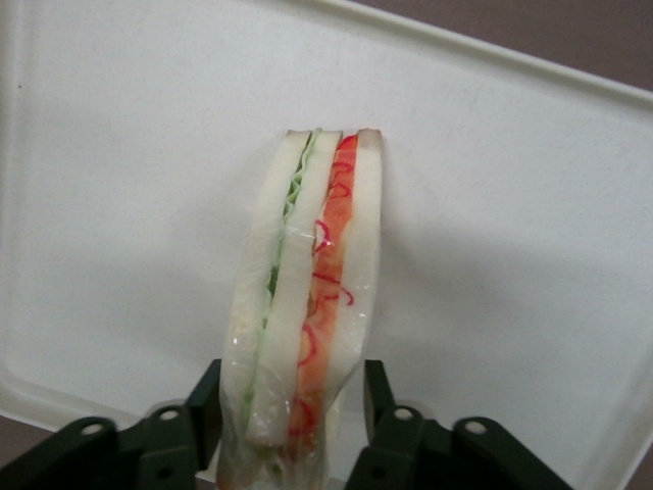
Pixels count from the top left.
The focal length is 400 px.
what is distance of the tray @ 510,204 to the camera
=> 19.4 centimeters.
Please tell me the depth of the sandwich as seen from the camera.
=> 13.2 centimeters.
